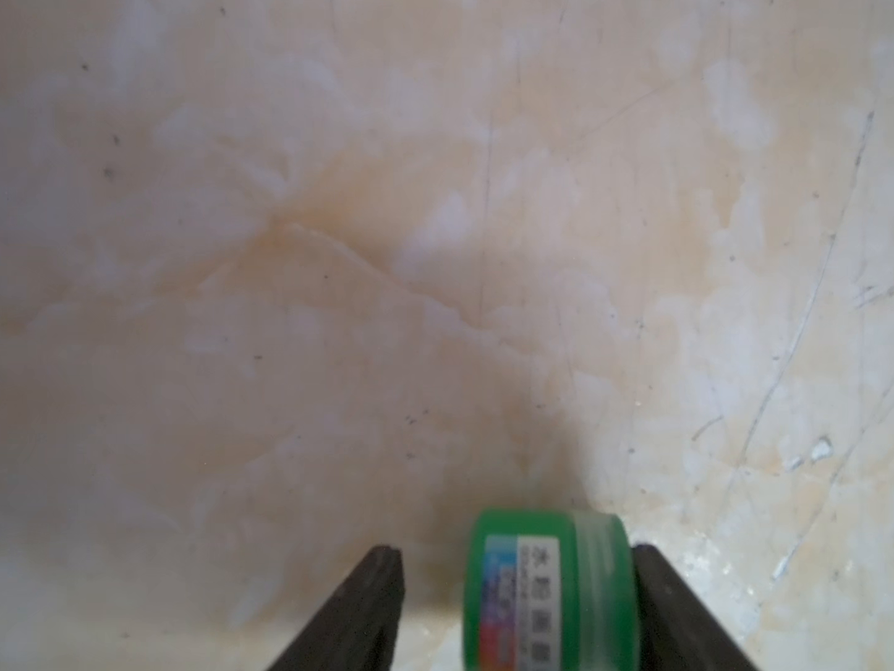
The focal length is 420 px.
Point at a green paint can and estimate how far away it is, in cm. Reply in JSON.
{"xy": [549, 637], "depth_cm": 7.7}
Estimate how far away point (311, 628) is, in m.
0.07
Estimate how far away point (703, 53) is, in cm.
11.3
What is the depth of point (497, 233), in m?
0.11
